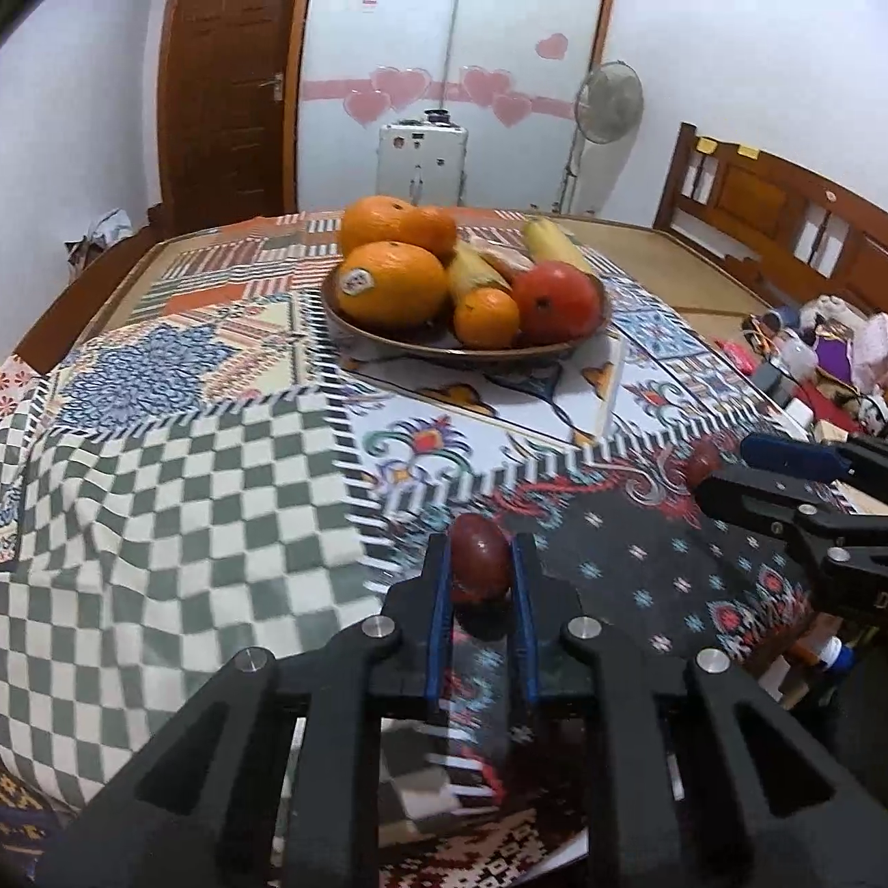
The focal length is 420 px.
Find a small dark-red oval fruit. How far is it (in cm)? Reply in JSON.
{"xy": [479, 563], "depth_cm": 11.4}
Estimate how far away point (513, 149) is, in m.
1.802
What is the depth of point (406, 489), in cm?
16.5
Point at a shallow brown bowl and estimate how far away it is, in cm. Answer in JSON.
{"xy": [373, 326], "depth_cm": 21.6}
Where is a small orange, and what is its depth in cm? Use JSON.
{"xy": [486, 319], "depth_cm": 20.5}
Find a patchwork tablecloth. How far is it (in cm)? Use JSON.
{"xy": [160, 479], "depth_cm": 14.9}
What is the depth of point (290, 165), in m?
1.504
